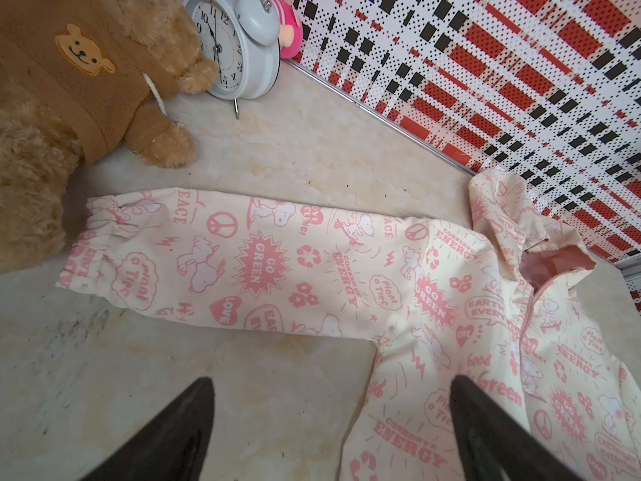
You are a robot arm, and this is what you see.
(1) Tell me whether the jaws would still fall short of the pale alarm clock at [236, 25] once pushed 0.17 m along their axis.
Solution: Yep.
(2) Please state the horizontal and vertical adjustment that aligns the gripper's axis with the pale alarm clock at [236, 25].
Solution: Move the gripper 9.8 cm to the left and 14.6 cm up.
